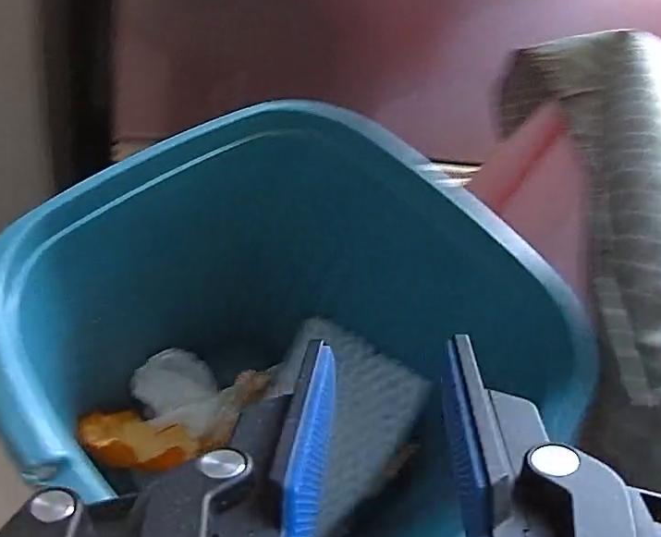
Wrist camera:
estimated depth of the teal bin @ (30, 280)	182 mm.
pixel of the crumpled white tissue	(174, 385)
